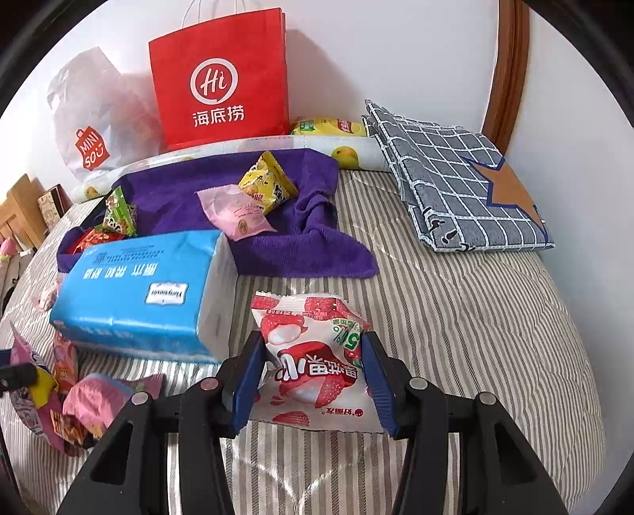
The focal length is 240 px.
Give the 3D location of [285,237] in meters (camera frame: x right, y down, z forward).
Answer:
(-0.022, -0.030, 0.187)

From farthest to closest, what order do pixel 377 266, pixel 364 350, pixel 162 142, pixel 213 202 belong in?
1. pixel 162 142
2. pixel 377 266
3. pixel 213 202
4. pixel 364 350

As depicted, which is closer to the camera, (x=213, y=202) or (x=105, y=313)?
(x=105, y=313)

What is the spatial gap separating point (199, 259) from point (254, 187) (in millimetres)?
119

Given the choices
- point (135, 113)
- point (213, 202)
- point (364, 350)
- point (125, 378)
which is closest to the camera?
point (364, 350)

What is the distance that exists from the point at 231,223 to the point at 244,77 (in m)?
0.279

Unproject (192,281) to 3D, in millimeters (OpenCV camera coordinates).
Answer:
(-71, 3, 131)

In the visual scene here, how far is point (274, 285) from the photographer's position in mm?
204

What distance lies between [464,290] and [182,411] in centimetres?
23.8

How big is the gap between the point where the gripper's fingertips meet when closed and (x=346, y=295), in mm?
77

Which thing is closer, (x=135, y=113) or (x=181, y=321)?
(x=181, y=321)

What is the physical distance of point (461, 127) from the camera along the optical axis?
0.355 metres

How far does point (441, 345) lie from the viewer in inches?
6.59

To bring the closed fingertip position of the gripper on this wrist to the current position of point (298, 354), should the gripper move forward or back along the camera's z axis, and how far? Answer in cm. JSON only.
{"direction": "back", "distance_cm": 3.0}

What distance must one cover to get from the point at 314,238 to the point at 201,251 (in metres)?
0.087

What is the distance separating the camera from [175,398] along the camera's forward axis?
70mm

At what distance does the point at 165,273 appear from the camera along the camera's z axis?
13.2 centimetres

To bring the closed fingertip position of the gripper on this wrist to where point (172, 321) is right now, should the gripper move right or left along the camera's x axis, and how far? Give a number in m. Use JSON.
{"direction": "left", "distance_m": 0.077}

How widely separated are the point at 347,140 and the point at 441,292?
26.8cm

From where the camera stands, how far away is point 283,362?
9.8 cm

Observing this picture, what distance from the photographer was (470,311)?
18.8cm

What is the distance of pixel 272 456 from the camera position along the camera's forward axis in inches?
4.55

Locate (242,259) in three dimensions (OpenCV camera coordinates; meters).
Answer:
(-0.058, -0.013, 0.194)

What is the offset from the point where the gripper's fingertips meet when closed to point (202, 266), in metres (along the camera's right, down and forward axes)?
(-0.069, -0.043, 0.010)

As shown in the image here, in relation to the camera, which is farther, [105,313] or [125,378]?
[125,378]

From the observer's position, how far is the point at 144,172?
0.309 meters

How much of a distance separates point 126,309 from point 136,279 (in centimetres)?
2.2
